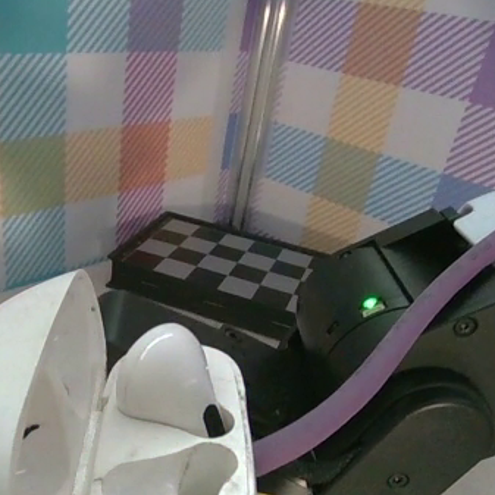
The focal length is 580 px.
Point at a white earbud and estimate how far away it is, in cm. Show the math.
Position in the image: (165, 382)
Edge pixels: (148, 331), (173, 425)
Apparent size = sqrt((173 - 148)^2 + (425 - 331)^2) = 97 px
Physical size ≈ 1.3 cm
Distance from the camera = focal length * physical size / apparent size = 580 * 1.3 / 97 = 7.8 cm
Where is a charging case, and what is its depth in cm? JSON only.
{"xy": [34, 466], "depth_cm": 6.0}
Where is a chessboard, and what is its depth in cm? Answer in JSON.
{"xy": [232, 276], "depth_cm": 68.1}
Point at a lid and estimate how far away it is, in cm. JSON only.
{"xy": [11, 397], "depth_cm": 5.7}
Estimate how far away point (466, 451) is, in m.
0.16
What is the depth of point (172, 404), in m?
0.08
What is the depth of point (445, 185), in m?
0.74
